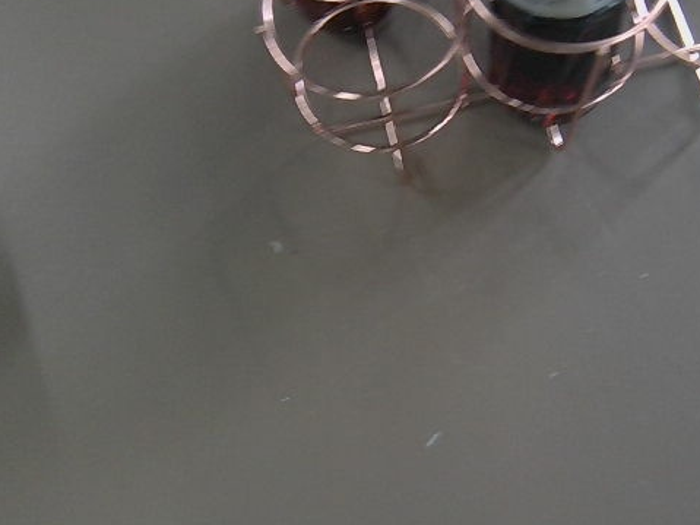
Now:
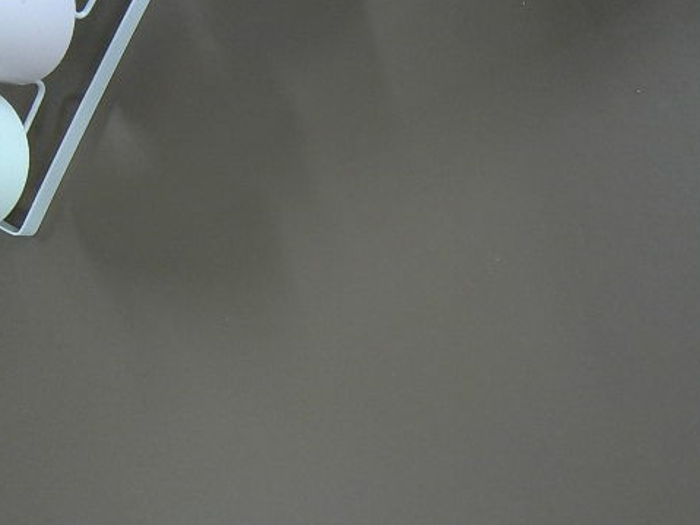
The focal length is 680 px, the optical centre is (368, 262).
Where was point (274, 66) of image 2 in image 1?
out of view
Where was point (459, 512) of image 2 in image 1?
out of view
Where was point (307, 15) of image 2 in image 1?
out of view
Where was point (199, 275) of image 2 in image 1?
out of view
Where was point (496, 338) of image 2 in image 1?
out of view
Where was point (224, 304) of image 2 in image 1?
out of view
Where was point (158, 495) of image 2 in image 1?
out of view
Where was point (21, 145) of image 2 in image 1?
out of view
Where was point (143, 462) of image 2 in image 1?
out of view
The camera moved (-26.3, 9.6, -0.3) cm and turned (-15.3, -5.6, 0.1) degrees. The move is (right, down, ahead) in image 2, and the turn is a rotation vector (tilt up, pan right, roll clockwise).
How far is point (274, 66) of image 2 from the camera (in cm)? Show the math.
Same point in image 1: out of view, so can't triangulate
Estimated depth ≈ 38.9 cm
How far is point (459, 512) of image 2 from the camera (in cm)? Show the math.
Same point in image 1: out of view, so can't triangulate
Estimated depth ≈ 37.6 cm
